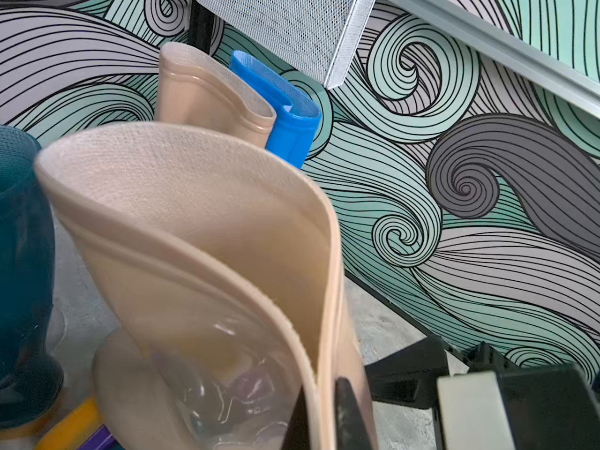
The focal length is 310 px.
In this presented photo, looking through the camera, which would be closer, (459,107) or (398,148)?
(459,107)

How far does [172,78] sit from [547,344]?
68.8cm

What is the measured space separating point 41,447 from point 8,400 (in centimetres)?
5.1

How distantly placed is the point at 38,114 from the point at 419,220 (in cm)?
60.0

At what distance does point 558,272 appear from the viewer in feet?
1.550

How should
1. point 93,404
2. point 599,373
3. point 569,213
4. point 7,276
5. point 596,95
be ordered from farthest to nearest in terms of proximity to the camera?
point 599,373
point 569,213
point 596,95
point 93,404
point 7,276

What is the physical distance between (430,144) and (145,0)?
48.9 cm

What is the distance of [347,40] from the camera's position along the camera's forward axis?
0.420 meters

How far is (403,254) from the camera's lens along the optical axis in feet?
1.940

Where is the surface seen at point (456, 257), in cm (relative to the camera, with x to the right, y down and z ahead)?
(27.9, 5.4, 54.3)

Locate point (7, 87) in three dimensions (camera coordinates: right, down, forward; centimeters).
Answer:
(-36.6, -16.4, 42.4)

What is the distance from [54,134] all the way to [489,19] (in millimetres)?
633

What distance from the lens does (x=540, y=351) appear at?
538 mm

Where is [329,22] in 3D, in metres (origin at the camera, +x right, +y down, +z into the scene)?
(0.041, -0.258, 0.417)

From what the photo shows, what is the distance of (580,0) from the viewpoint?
334 millimetres

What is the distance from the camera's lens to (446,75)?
432 mm

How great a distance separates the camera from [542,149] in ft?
1.361

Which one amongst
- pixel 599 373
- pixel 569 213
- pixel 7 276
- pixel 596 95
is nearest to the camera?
pixel 7 276

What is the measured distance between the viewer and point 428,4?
15.44 inches

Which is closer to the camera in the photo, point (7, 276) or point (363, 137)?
point (7, 276)

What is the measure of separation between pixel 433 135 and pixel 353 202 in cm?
18.7

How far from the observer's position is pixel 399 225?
1.879 feet
